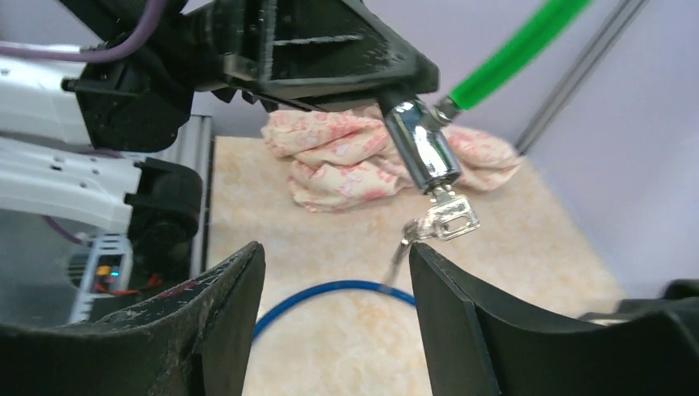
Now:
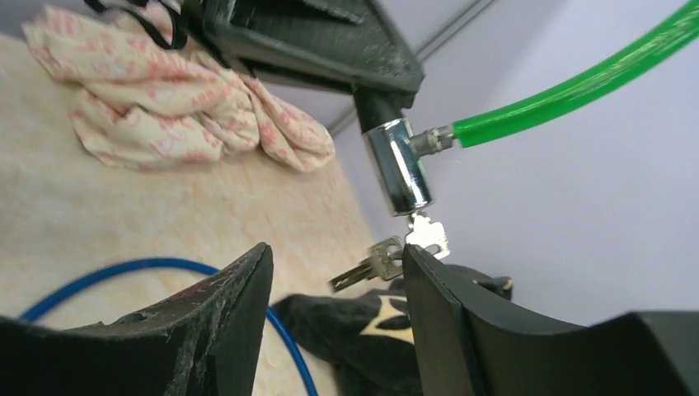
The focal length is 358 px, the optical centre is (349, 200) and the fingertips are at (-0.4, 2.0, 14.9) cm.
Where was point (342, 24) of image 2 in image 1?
[350, 45]
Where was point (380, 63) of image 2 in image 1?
[376, 62]
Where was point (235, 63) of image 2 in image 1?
[302, 105]
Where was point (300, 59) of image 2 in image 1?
[316, 85]
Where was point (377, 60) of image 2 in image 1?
[374, 62]
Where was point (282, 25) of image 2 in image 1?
[309, 65]
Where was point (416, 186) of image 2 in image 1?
[440, 159]
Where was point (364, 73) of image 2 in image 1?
[364, 76]
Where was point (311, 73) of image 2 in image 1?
[337, 92]
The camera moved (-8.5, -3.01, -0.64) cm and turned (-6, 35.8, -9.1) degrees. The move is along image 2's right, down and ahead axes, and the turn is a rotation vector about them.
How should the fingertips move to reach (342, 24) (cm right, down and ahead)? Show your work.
Same point in image 1: (350, 45)
Lens distortion: small
With the camera's turn undone = (350, 45) rotated by (6, -35.8, 9.1) degrees = (124, -60)
Parallax in x = 124 - 342 = -218 px
Pixels from centre = 124 - 349 = -225 px
Depth = (focal length * move right - pixels from centre * move ahead) / parallax = (358 * (-8.5) - (-225) * (-0.64)) / (-218) = (-3043 - 144) / (-218) = -3187 / (-218) = 14.6 cm
Right of the camera = (x - centre x) * depth / focal length = (342 - 349) * 14.6 / 358 = -0.3 cm
Down from the camera = (y - centre y) * depth / focal length = (24 - 200) * 14.6 / 358 = -7.2 cm
From the fingertips = (right, down, depth) - fingertips = (-0.3, -7.2, 14.6) - (-0.4, 2.0, 14.9) = (0.1, -9.2, -0.3) cm
Is that point where the fingertips would close? no
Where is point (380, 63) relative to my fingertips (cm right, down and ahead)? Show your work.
Same point in image 1: (376, 62)
Lens distortion: small
With the camera's turn undone = (376, 62) rotated by (6, -35.8, 9.1) degrees = (158, -22)
Parallax in x = 158 - 380 = -222 px
Pixels from centre = 158 - 349 = -191 px
Depth = (focal length * move right - pixels from centre * move ahead) / parallax = (358 * (-8.5) - (-191) * (-0.64)) / (-222) = (-3043 - 122.24) / (-222) = -3165.24 / (-222) = 14.3 cm
Right of the camera = (x - centre x) * depth / focal length = (380 - 349) * 14.3 / 358 = 1.2 cm
Down from the camera = (y - centre y) * depth / focal length = (63 - 200) * 14.3 / 358 = -5.5 cm
From the fingertips = (right, down, depth) - fingertips = (1.2, -5.5, 14.3) - (-0.4, 2.0, 14.9) = (1.6, -7.5, -0.6) cm
Is that point where the fingertips would close? no
